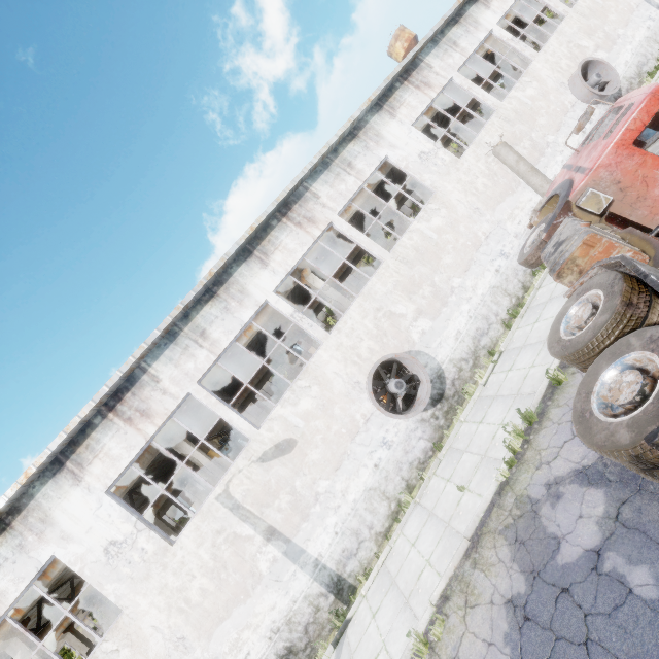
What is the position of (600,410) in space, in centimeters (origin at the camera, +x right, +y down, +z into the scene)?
(260, 77, 316)

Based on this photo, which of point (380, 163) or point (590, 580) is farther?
point (380, 163)

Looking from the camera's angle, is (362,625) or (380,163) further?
(380,163)

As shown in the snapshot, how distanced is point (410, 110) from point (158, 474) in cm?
2813

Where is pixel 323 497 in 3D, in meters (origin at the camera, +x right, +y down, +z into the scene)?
(-0.18, 5.47, 10.71)

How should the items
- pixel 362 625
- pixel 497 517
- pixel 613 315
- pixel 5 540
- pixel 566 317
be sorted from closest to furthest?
pixel 613 315 < pixel 566 317 < pixel 497 517 < pixel 362 625 < pixel 5 540

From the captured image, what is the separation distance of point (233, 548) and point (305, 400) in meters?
4.93

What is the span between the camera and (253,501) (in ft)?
34.3

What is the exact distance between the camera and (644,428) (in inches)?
102

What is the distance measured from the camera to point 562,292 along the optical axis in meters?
10.7

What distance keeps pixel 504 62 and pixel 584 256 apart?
46.2m

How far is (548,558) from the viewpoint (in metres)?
5.56

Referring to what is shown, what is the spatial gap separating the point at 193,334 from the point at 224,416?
9.96ft

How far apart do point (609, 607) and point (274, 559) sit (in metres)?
8.60

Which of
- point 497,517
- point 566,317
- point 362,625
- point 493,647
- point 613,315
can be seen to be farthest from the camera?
point 362,625

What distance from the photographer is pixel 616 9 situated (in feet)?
58.6

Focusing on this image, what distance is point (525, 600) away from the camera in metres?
5.44

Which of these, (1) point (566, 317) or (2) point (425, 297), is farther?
(2) point (425, 297)

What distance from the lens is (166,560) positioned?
982 cm

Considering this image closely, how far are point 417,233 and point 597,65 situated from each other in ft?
44.1

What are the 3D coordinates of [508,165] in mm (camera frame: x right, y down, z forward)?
(4799, -4412, 8852)

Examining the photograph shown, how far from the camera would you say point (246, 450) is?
35.3 feet

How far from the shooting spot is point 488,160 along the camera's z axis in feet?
47.8
